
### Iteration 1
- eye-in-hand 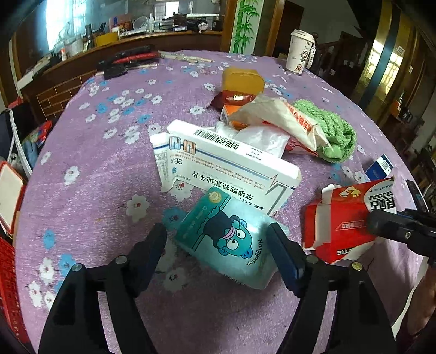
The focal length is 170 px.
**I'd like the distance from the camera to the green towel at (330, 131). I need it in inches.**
7.1 inches

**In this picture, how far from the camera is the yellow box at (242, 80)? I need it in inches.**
8.4 inches


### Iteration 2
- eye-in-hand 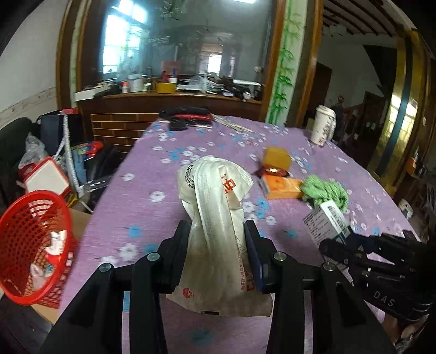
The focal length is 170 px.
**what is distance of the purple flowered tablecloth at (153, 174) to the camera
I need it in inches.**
12.8 inches


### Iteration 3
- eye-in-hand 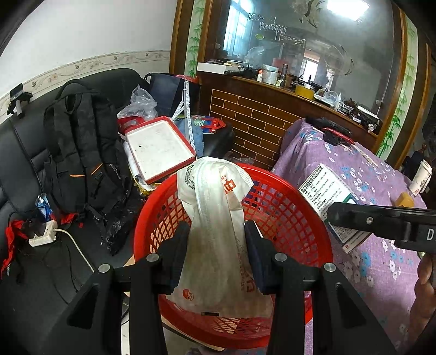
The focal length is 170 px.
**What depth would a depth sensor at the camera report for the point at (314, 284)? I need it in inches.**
2.4 inches

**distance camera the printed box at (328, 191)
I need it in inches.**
4.6 inches

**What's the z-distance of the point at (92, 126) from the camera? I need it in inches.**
16.4 inches

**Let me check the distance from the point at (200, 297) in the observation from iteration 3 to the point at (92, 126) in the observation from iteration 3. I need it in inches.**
22.7 inches

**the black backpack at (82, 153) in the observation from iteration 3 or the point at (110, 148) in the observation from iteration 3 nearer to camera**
the black backpack at (82, 153) in the observation from iteration 3

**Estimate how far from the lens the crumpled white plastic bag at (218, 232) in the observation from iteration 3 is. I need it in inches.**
3.7 inches

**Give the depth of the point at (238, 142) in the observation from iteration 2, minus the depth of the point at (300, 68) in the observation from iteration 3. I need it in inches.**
-9.5 inches

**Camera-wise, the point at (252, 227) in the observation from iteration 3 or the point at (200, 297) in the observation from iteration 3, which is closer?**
the point at (200, 297) in the observation from iteration 3

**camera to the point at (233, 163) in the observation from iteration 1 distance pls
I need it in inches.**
4.8 inches

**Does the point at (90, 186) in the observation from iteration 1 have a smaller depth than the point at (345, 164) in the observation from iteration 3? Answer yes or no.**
yes

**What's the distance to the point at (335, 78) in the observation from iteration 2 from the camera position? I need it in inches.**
131.7 inches

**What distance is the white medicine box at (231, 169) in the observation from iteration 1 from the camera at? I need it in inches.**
4.9 inches

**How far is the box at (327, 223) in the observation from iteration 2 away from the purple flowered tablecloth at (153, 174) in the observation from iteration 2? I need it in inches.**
12.2 inches

